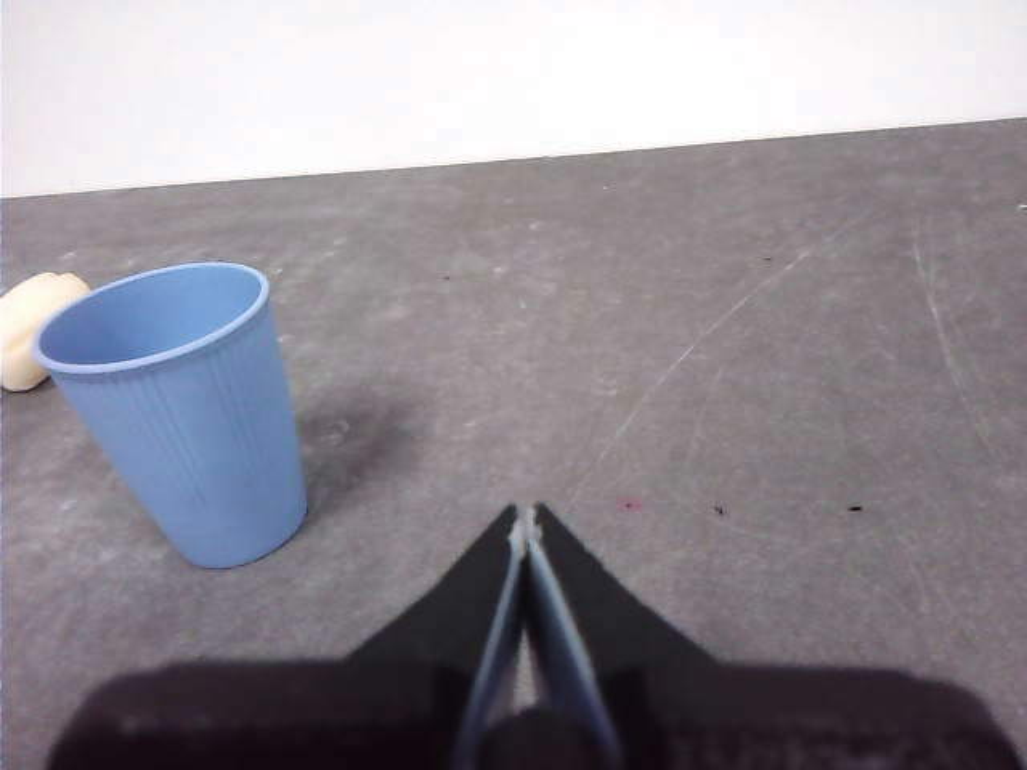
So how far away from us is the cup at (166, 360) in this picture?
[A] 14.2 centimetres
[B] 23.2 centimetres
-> [B]
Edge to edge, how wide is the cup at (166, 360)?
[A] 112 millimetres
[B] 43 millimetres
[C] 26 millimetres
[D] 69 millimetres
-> [D]
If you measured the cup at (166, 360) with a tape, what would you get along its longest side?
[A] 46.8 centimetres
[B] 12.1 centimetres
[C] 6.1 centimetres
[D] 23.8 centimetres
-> [B]
